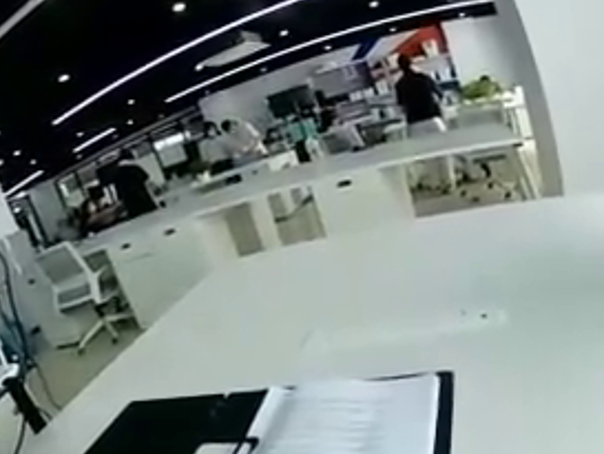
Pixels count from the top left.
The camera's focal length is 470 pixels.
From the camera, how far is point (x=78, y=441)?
0.59 m
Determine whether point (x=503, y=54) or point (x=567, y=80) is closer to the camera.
point (x=567, y=80)
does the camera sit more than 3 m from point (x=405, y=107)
yes
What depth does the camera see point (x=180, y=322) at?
0.97 m
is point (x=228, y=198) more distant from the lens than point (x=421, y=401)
yes
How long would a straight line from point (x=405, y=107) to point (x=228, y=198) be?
2.40 m
